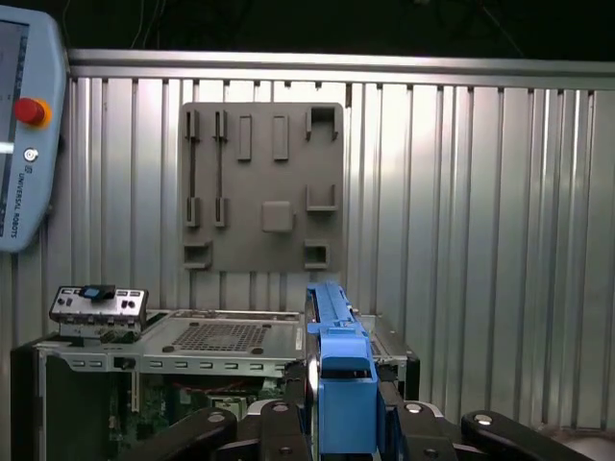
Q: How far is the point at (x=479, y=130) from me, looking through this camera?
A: 494mm
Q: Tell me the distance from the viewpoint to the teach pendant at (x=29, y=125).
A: 453mm
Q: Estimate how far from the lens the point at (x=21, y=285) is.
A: 500mm
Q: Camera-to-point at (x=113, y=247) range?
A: 498mm
